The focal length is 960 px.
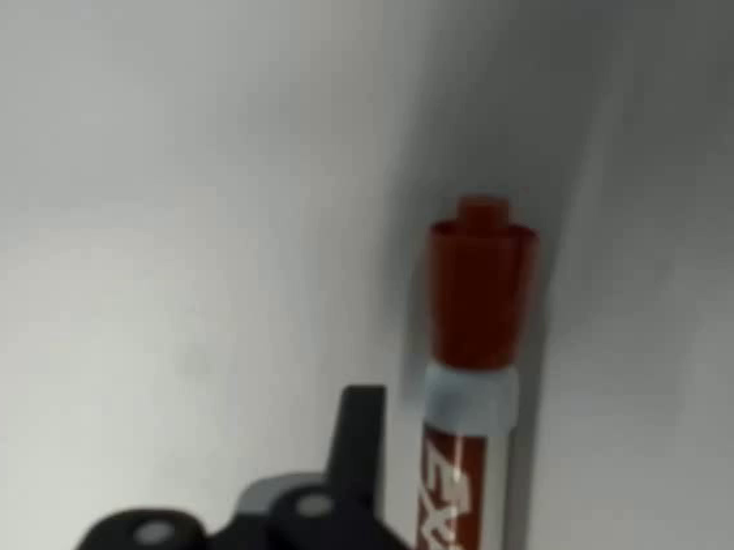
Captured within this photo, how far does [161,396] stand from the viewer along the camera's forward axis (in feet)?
0.617

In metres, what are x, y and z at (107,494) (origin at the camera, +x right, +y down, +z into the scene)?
(-0.053, 0.045, 0.195)

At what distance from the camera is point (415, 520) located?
19.2cm

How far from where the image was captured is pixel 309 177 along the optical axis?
0.570ft

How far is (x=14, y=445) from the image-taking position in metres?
0.193

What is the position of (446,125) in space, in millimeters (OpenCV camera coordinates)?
(14, -26, 169)

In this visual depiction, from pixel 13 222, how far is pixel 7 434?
4.4cm

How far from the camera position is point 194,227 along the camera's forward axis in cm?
17.8

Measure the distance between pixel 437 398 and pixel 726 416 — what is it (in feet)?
0.190

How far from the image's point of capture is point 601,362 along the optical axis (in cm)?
18.0

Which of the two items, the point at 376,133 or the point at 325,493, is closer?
the point at 325,493

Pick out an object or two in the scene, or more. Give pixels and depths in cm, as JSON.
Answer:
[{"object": "smooth red cap", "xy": [481, 297], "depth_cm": 16.3}, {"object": "red label", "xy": [455, 478], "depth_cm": 17.5}]

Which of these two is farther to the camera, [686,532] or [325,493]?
[686,532]

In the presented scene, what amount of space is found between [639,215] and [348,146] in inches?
2.12

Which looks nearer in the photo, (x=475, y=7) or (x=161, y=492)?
(x=475, y=7)

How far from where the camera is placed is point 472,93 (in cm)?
16.8

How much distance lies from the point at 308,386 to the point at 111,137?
0.058 meters

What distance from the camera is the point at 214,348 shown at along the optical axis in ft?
0.605
